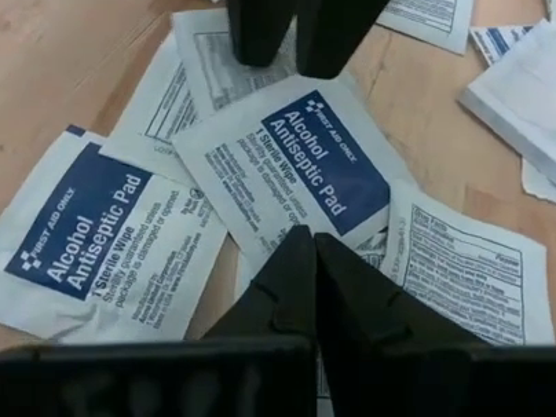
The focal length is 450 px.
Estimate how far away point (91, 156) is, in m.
0.117
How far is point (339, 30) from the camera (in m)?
0.112
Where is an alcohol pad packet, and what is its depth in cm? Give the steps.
Position in the image: (90, 267)
Opposite edges: (5, 209), (193, 311)
Size in pixels = √((193 − 5)² + (311 − 209)²) = 214 px
True size ≈ 5.2 cm
Distance from the camera = focal length × true size ÷ size in pixels = 450 × 5.2 ÷ 214 = 10.9 cm
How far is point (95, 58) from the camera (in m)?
0.131
